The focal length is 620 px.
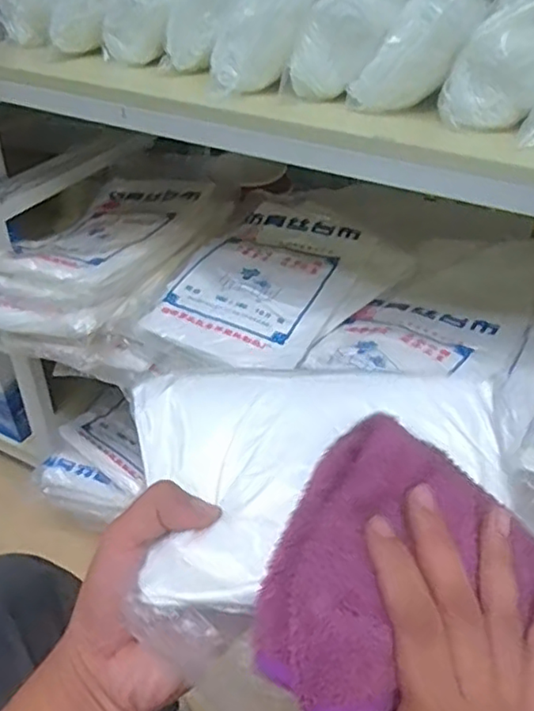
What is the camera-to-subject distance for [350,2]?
21.83 inches

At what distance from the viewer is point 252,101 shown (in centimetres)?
61.6

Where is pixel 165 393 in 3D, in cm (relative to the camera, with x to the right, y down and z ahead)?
(-6.3, 2.4, 38.7)

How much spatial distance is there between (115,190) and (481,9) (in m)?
0.69

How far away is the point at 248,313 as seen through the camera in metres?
0.80

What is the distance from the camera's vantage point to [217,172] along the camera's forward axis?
1.12 meters

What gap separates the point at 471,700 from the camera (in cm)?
24.9

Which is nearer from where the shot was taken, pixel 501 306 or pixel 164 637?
pixel 164 637

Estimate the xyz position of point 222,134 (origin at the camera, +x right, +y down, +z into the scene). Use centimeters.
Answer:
(-4.6, -23.0, 63.7)

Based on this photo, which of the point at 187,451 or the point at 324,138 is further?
the point at 324,138

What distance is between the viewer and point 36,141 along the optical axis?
4.128ft

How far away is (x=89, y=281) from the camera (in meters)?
0.81

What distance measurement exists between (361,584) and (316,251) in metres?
0.68

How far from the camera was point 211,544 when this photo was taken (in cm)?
31.2

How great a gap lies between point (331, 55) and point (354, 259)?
318 millimetres

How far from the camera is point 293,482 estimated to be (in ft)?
1.03

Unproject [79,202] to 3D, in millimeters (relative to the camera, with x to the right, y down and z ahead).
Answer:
(-338, -277, 1108)

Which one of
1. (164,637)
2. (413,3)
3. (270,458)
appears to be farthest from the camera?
(413,3)

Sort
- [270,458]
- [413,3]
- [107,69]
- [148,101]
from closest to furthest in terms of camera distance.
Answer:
[270,458], [413,3], [148,101], [107,69]

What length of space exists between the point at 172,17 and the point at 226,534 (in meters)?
0.59

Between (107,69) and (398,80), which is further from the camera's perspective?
(107,69)

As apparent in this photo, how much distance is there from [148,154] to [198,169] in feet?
0.31

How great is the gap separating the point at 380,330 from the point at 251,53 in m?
0.36
